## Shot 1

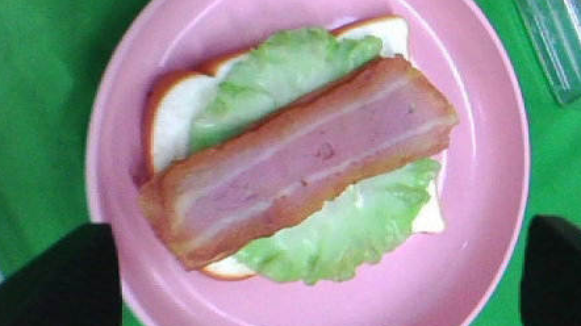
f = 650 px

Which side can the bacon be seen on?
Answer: Right.
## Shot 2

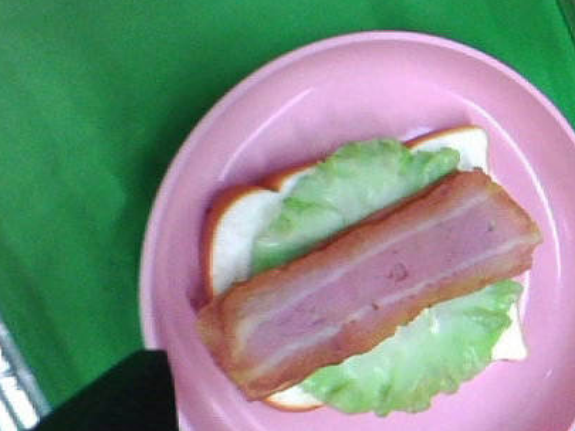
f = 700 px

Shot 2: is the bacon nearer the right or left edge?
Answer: Right.
